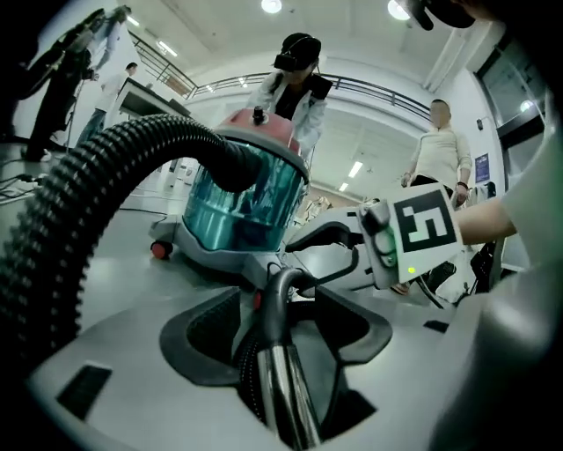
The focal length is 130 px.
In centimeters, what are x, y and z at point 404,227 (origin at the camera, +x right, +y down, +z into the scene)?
(12.5, 0.5, 10.6)

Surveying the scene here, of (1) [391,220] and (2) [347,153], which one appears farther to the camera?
(2) [347,153]

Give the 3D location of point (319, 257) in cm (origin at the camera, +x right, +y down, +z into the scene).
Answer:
(25.2, 22.8, 82.3)

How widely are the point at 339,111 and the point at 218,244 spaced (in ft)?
9.73

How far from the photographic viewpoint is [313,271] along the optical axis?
1.849ft

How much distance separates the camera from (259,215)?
268 millimetres

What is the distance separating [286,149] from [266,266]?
0.768 feet

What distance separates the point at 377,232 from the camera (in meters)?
0.14

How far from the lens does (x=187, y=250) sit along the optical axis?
0.24 m

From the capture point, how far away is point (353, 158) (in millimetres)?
3514

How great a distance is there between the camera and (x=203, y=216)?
24.3 cm

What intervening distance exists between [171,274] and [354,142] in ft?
12.58

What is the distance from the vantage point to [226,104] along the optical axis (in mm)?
2572

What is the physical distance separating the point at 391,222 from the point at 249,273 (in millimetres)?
246

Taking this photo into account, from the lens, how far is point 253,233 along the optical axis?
0.27 m

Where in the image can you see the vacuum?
(237,194)

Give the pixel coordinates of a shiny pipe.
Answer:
[286, 388]

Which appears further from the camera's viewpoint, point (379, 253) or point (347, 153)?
point (347, 153)

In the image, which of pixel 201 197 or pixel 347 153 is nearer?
pixel 201 197
